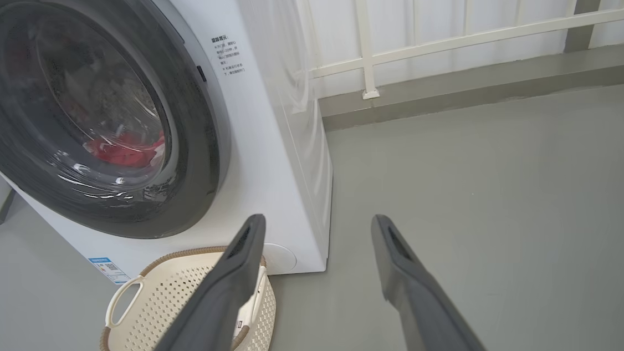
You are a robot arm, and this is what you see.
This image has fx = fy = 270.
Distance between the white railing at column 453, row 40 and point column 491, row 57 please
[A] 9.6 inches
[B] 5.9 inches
A
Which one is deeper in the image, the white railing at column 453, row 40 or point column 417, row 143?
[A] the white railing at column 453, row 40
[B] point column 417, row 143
A
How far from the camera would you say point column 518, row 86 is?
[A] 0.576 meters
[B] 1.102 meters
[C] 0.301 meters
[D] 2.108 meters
B
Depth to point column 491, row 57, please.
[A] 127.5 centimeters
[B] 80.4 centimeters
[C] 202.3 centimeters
A
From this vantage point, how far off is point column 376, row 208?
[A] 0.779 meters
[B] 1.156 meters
A
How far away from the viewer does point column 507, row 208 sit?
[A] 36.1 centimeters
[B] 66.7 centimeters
B
